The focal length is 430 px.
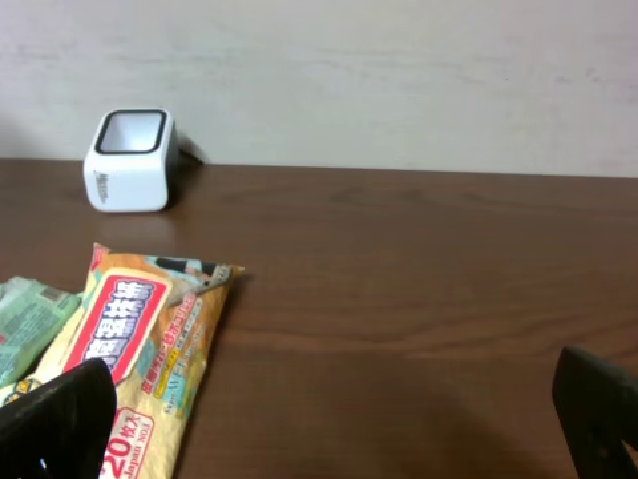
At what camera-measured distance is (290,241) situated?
44.2 cm

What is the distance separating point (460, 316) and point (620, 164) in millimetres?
422

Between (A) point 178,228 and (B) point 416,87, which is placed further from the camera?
(B) point 416,87

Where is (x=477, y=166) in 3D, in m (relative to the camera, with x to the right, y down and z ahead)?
(0.223, -0.102, 0.600)

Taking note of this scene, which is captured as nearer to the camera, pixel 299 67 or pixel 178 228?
pixel 178 228

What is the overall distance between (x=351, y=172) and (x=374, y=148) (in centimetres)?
4.5

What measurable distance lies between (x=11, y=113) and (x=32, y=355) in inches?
18.03

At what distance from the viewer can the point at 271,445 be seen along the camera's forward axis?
252 millimetres

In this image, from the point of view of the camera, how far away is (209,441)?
25.4 centimetres

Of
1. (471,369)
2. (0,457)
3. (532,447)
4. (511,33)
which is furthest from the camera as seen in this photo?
(511,33)

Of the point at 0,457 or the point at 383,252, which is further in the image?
the point at 383,252

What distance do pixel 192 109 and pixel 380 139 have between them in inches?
10.08

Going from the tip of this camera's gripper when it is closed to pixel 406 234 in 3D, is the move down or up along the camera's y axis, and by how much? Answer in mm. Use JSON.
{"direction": "up", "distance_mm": 39}

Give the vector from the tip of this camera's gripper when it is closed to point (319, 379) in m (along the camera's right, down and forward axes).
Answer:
(-0.001, 0.060, 0.197)

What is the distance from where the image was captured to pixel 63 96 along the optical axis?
1.885ft

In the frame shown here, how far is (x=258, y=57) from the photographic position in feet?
1.77

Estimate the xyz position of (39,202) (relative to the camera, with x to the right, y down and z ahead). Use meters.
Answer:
(-0.331, -0.043, 0.512)

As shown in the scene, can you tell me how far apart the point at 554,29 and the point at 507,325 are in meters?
0.38

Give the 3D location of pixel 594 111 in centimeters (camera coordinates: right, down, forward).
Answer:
(36.0, -16.8, 55.2)

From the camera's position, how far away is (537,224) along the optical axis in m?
0.47

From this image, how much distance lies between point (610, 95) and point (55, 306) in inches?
25.69

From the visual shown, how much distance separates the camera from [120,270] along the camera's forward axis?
303 millimetres

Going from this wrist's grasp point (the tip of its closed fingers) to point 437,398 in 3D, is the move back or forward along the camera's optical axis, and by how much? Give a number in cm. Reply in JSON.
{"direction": "forward", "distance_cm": 18.4}

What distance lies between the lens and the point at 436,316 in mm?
347

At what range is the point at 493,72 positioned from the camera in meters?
0.53

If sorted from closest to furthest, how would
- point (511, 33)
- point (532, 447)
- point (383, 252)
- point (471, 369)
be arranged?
point (532, 447)
point (471, 369)
point (383, 252)
point (511, 33)

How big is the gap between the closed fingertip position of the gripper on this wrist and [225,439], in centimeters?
18.9
